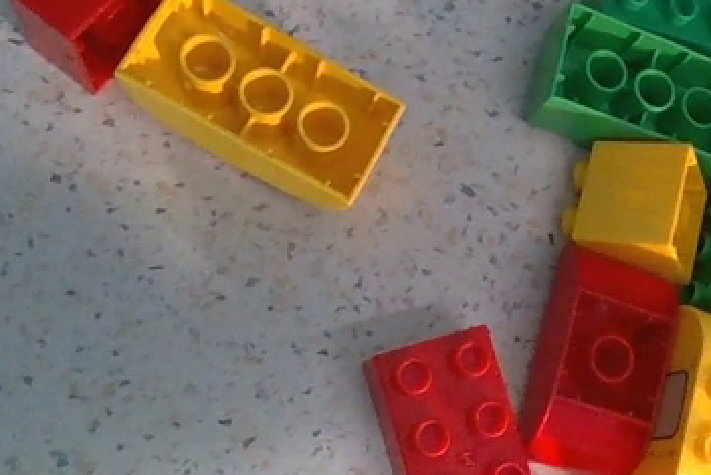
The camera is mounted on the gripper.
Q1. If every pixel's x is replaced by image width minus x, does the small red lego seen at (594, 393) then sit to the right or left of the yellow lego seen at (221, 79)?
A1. left

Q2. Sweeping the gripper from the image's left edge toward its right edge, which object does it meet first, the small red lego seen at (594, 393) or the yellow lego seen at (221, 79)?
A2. the yellow lego

